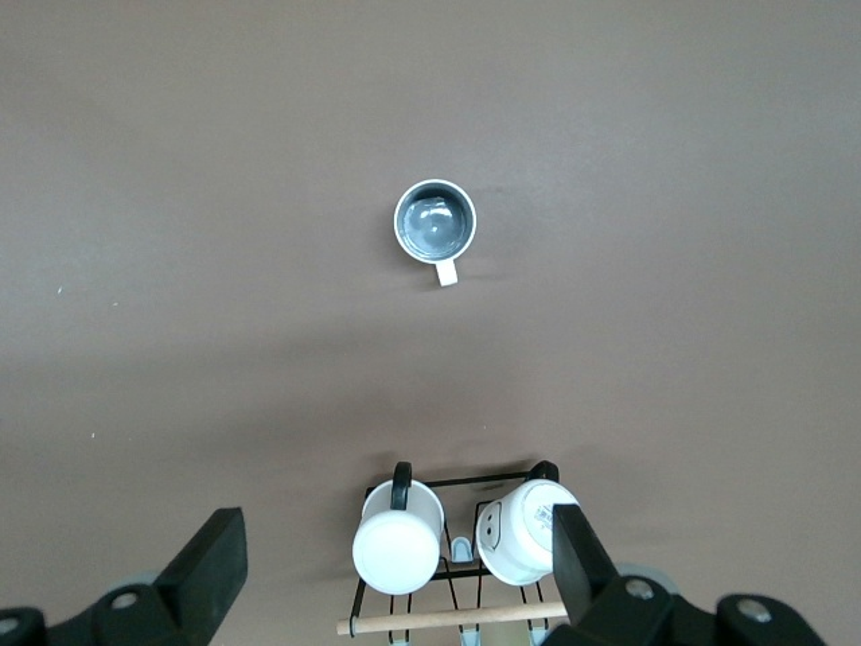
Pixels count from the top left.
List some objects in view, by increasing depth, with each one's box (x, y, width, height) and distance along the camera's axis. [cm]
- white mug: [352, 462, 92, 133], 50.3 cm
- white mug: [476, 478, 101, 107], 50.9 cm
- white mug: [394, 179, 82, 108], 58.7 cm

